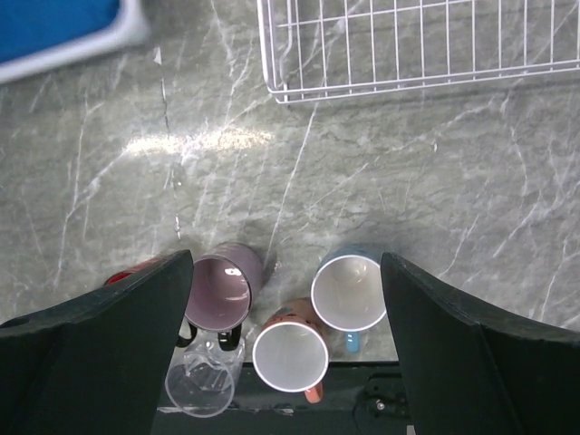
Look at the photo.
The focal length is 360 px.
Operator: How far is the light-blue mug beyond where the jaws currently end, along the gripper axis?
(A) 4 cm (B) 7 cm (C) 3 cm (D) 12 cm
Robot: (D) 12 cm
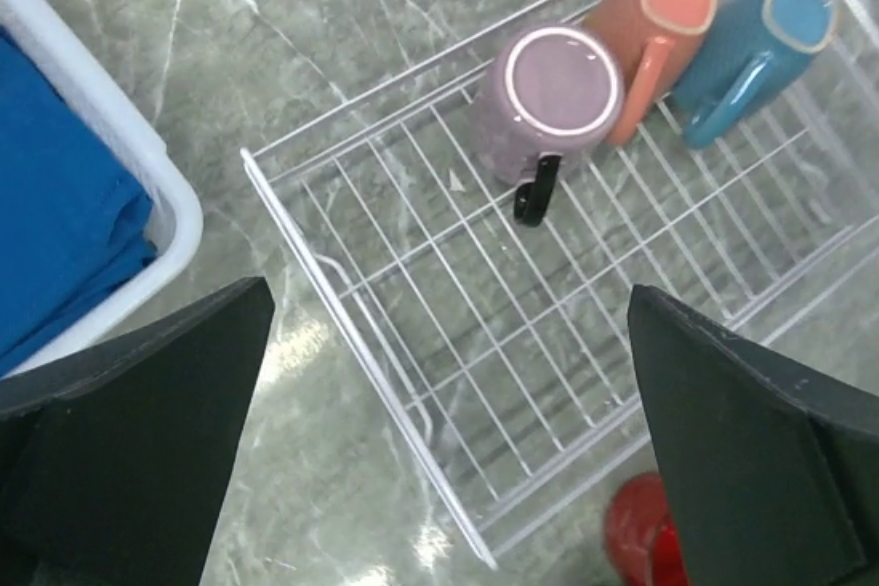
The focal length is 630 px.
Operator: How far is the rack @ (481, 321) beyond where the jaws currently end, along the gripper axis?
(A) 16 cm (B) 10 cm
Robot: (A) 16 cm
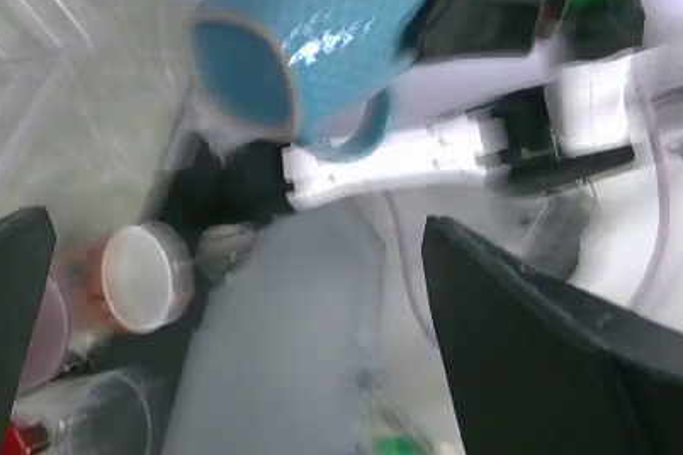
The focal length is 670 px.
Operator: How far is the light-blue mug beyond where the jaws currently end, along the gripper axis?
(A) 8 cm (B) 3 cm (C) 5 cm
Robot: (A) 8 cm
